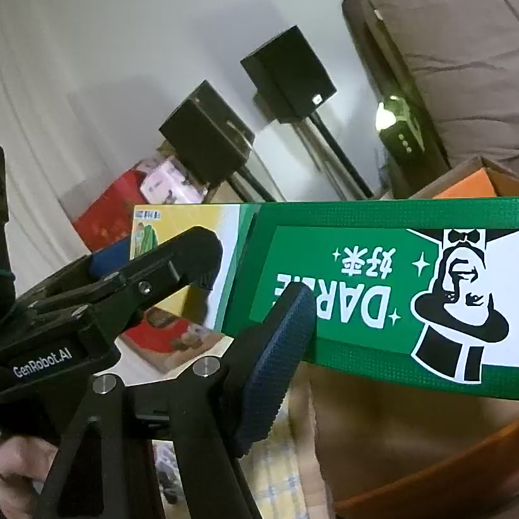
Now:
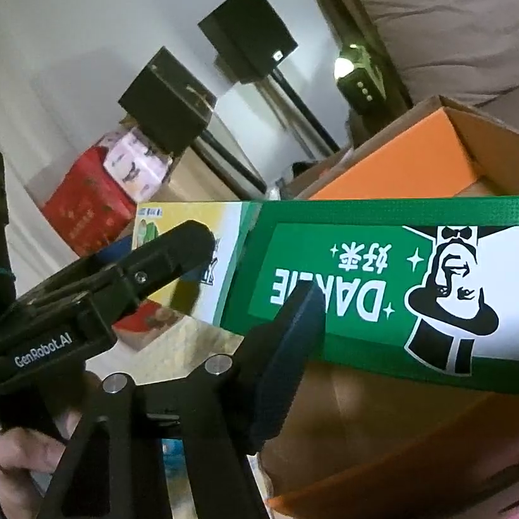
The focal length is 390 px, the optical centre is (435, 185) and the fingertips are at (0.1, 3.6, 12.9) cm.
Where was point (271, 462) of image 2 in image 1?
[329, 474]
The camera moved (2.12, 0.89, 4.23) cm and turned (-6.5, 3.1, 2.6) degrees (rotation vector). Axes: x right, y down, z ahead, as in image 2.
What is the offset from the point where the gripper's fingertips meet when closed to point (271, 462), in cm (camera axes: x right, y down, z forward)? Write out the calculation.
In image 1: (329, 474)
Lens distortion: too large to triangulate
Estimated depth ≈ 15.7 cm
Right of the camera ≈ -8.8 cm
Down from the camera ≈ 14.9 cm
Offset = (right, down, depth) - fingertips = (-8.8, 14.9, 15.7) - (0.1, 3.6, 12.9) = (-8.9, 11.3, 2.8) cm
Between the fingers? no
